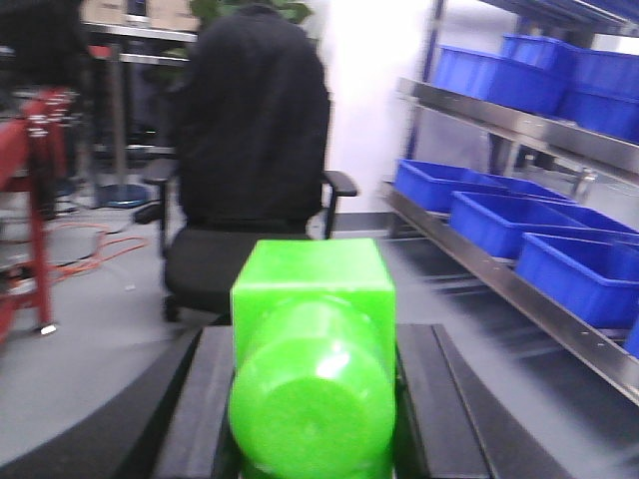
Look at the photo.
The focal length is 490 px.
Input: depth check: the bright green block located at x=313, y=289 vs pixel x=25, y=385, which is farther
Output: It would be pixel x=25, y=385.
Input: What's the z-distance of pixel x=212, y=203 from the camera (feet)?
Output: Estimated at 5.6 ft.
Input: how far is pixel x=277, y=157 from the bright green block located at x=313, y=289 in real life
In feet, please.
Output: Roughly 5.4 ft in a straight line.
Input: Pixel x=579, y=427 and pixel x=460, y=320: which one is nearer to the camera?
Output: Pixel x=579, y=427 is nearer.
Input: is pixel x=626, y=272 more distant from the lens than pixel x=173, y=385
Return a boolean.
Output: true
